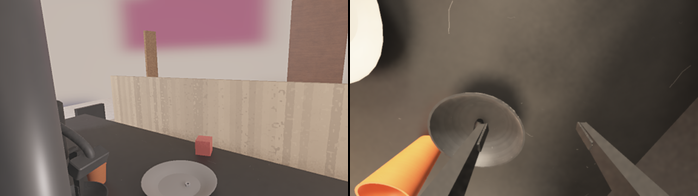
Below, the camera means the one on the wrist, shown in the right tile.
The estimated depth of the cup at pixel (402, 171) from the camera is 16.6 centimetres.
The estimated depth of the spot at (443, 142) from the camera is 19.7 centimetres.
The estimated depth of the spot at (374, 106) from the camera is 20.4 centimetres.
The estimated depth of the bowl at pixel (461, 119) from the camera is 21.1 centimetres.
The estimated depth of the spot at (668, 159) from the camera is 21.8 centimetres.
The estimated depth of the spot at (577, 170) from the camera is 27.6 centimetres.
